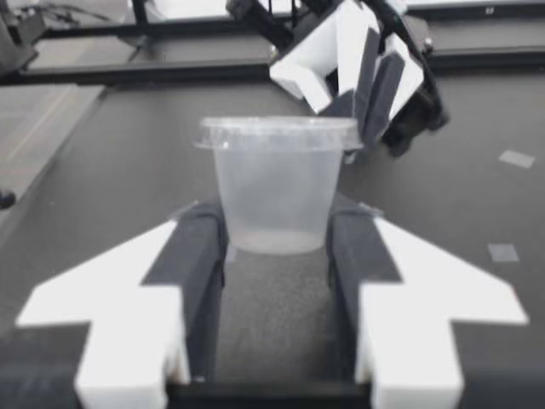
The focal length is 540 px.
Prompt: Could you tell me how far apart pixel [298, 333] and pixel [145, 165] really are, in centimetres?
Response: Roughly 27.6 centimetres

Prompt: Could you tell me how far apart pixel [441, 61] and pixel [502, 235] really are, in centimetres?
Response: Roughly 30.6 centimetres

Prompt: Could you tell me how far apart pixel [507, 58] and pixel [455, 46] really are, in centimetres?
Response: Roughly 8.6 centimetres

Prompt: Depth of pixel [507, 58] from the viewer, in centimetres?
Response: Roughly 64.6 centimetres

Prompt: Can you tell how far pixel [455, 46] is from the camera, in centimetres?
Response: Roughly 71.4 centimetres

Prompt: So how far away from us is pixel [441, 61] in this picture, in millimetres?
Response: Roughly 655 millimetres

